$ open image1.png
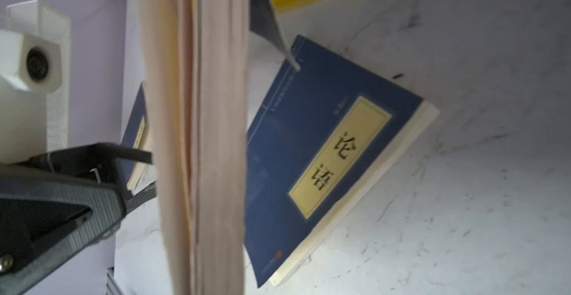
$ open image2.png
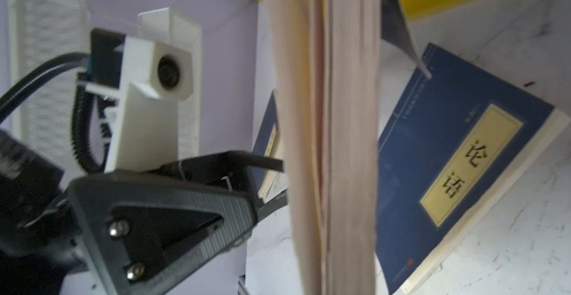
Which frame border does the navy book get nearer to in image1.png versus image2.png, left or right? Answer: left
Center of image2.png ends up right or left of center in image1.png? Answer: left
